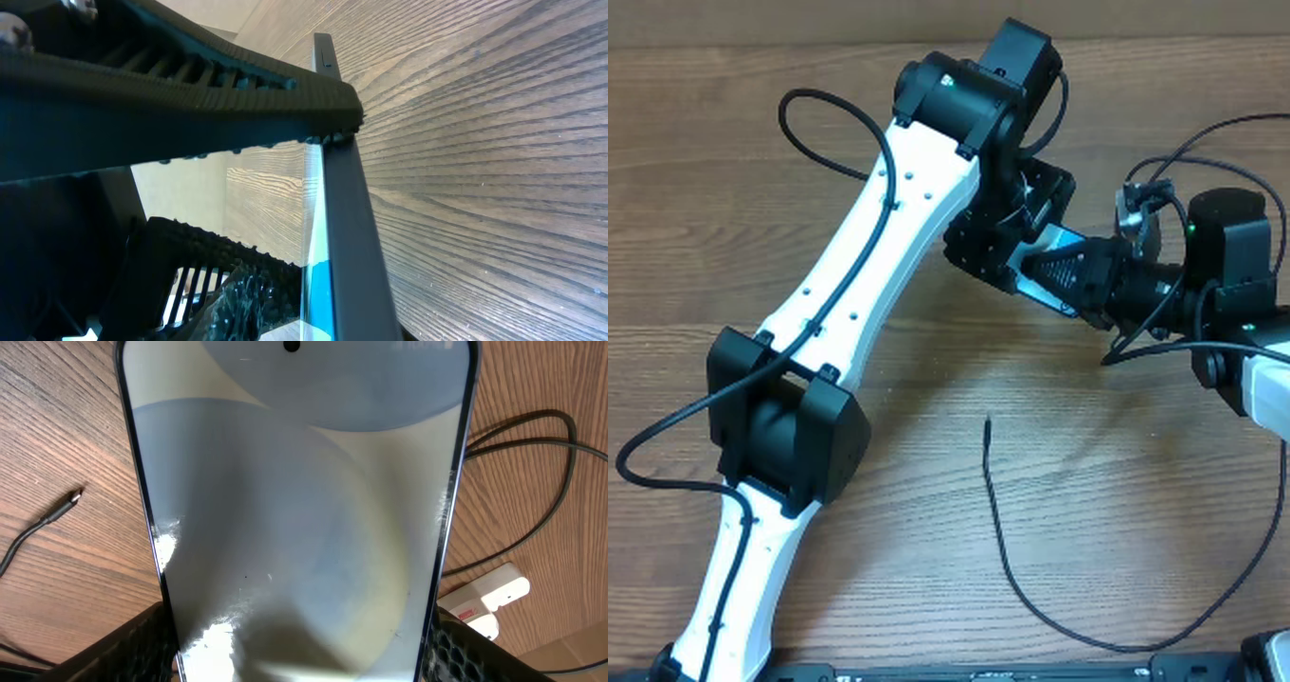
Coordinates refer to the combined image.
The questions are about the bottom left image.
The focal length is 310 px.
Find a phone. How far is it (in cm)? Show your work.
Location: (296, 511)
Endpoints: (145, 511), (452, 511)
Apparent size = 452 - 145 = 307 px
Actual size ≈ 7.3 cm
Distance from the camera = focal length × actual size / apparent size = 310 × 7.3 / 307 = 7.4 cm
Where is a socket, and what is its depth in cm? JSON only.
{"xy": [490, 597], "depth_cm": 38.0}
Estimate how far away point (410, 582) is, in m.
0.078
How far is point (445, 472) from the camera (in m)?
0.068
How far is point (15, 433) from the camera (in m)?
0.177
